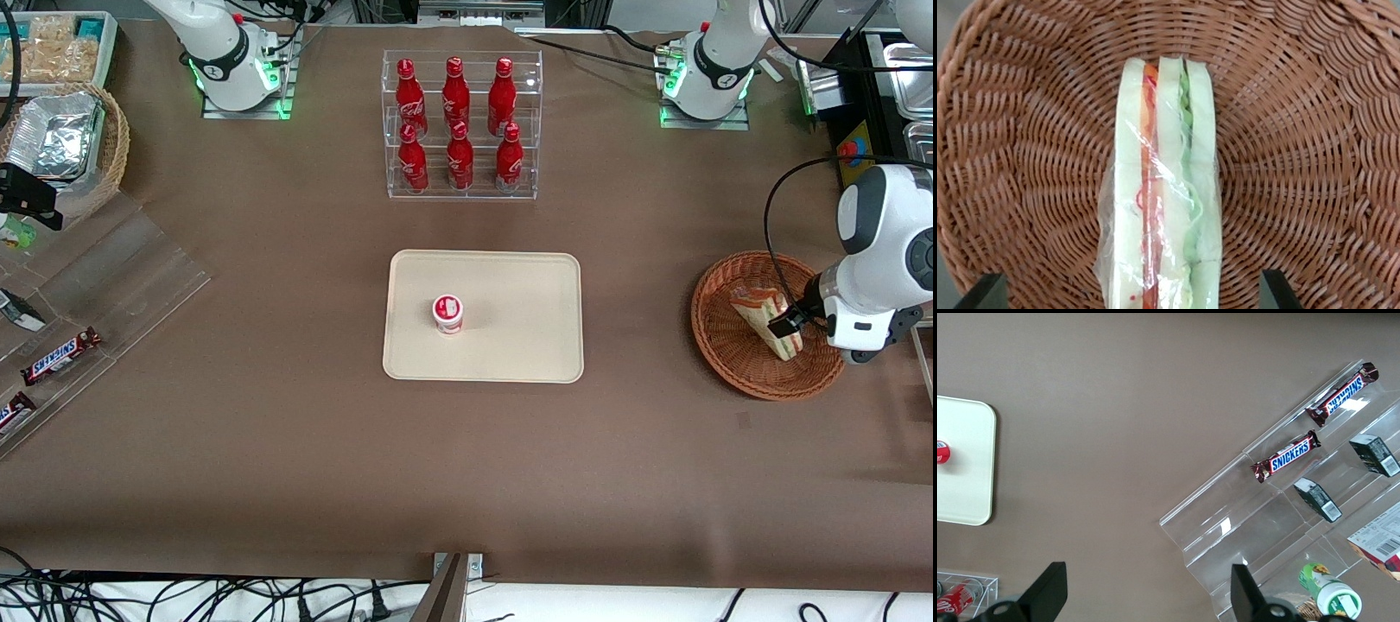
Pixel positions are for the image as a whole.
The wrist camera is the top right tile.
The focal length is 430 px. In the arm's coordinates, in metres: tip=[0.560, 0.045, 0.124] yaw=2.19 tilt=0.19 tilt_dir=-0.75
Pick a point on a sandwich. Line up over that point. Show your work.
Sandwich: pixel (1165, 225)
Where the gripper would land: (1139, 238)
Error right in the image ≈ 0.010 m
Error up in the image ≈ 0.004 m
Image right, in the arm's axes = (cos(yaw), sin(yaw)) = (cos(2.19), sin(2.19)) = (-0.580, 0.814)
Image up, in the arm's axes = (-sin(yaw), cos(yaw)) = (-0.814, -0.580)
Move = error right × image right + error up × image up = 0.010 × (-0.580, 0.814) + 0.004 × (-0.814, -0.580) = (-0.009, 0.006) m
New position = tip + move = (0.560, 0.045) + (-0.009, 0.006) = (0.551, 0.051) m
Length of the move = √((-0.009)² + 0.006²) = 0.011 m
Lined up before moving (within 0.02 m)? 0.011 < 0.02, so yes
